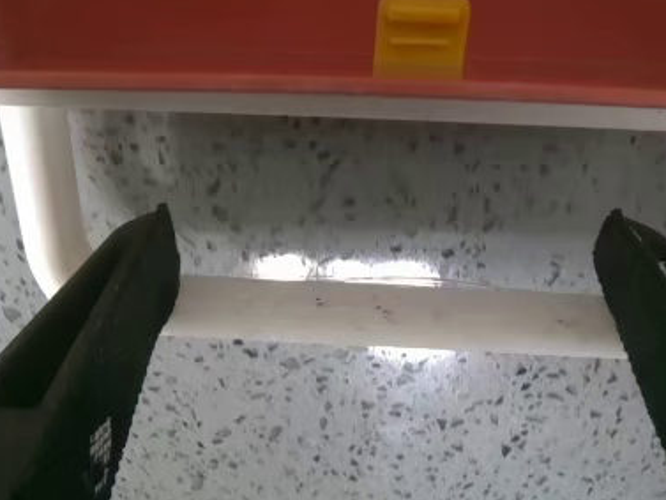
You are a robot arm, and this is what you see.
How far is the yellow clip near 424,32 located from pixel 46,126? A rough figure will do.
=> They're about 3 inches apart.
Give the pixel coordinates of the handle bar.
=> 389,313
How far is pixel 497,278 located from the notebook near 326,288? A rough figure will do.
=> I don't see a notebook.
